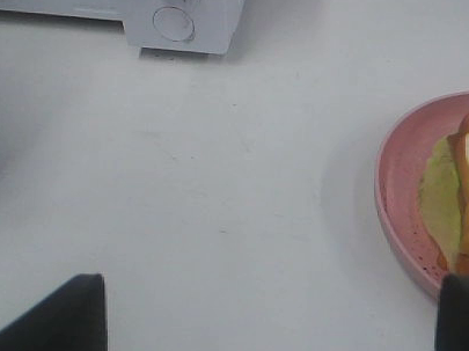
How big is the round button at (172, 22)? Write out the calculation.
True size ≈ 3.5 cm
Endpoints: (159, 9), (189, 39)
Size in pixels = √((189 − 159)² + (39 − 9)²) = 42 px
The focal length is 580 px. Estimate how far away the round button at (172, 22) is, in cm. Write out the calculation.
Distance = focal length × true size / size in pixels = 580 × 3.5 / 42 = 48.3 cm
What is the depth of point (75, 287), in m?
0.107
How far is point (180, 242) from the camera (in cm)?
41.6
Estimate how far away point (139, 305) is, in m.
0.385
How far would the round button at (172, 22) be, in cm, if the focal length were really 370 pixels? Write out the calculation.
Distance = focal length × true size / size in pixels = 370 × 3.5 / 42 = 30.8 cm
